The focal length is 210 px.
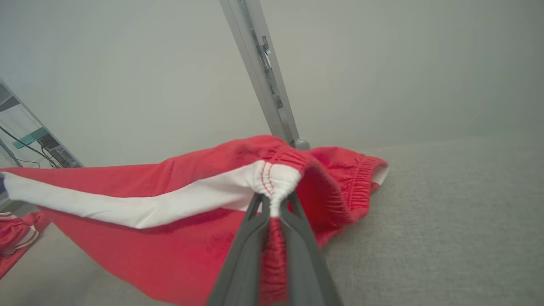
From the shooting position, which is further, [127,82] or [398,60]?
[127,82]

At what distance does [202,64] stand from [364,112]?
410mm

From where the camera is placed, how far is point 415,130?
1.567 ft

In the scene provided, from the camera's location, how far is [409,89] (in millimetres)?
431

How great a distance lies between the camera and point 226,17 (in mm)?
445

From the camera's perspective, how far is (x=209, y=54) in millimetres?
502

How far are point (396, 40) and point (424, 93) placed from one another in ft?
0.418

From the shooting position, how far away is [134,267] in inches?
5.98

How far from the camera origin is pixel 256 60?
19.29 inches

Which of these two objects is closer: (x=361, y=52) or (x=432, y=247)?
(x=432, y=247)

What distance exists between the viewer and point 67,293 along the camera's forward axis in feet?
0.692

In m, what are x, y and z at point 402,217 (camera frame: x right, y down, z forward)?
(0.113, 0.056, 0.178)

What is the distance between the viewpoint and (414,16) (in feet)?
1.177

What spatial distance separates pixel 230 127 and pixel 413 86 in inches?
18.08

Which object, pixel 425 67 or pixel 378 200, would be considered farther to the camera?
pixel 425 67

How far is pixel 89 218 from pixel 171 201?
0.083 m

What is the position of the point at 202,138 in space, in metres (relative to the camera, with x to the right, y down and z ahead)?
(-0.218, -0.047, 0.673)

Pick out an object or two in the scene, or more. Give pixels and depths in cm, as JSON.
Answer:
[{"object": "garment", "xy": [161, 221], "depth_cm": 14.6}]
